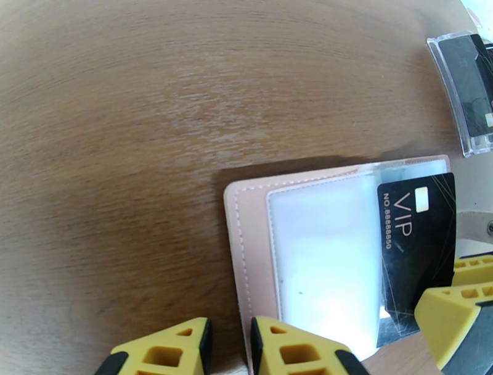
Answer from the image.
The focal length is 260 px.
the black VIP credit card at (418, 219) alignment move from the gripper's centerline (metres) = right 0.077, up 0.033
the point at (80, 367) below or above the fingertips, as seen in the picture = below
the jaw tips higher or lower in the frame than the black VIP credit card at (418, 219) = lower
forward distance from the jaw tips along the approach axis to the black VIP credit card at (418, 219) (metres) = 0.017
